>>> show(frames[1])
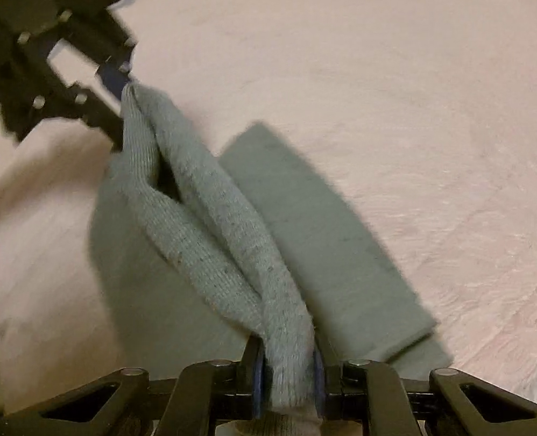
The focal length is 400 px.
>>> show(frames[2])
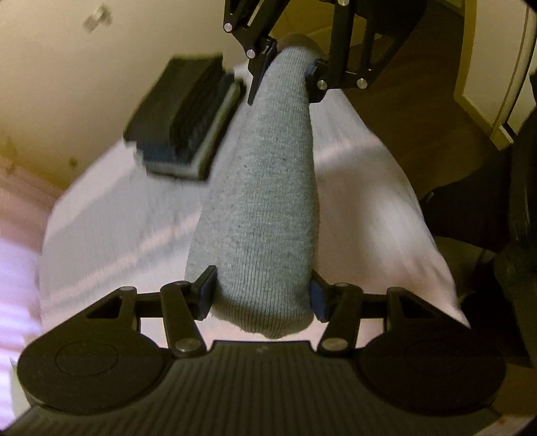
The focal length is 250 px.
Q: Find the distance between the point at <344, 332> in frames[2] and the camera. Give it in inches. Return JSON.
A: {"value_in": 3}
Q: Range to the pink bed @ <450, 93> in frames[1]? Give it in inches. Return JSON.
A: {"value_in": 11}
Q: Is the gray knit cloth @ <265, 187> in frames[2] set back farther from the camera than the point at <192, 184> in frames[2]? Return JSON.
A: {"value": false}
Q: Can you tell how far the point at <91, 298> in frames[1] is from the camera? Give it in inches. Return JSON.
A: {"value_in": 13}
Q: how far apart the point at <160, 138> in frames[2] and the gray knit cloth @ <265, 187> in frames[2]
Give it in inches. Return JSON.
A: {"value_in": 20}
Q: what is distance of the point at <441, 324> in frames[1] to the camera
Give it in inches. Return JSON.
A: {"value_in": 8}
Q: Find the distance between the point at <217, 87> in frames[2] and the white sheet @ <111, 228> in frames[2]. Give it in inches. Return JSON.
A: {"value_in": 22}
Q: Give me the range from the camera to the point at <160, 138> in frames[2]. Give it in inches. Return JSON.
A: {"value_in": 21}
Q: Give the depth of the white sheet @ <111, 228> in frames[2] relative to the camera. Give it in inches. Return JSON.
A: {"value_in": 28}
